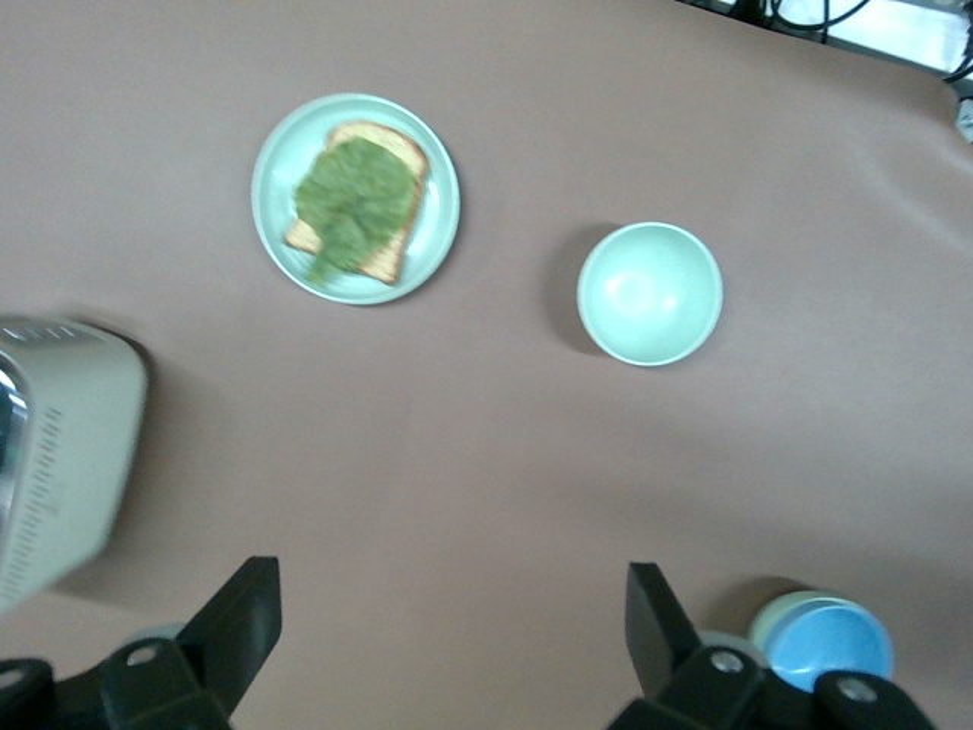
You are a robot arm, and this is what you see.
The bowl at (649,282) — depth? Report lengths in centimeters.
around 59.9 cm
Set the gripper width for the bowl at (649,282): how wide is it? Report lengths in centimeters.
around 13.8 cm
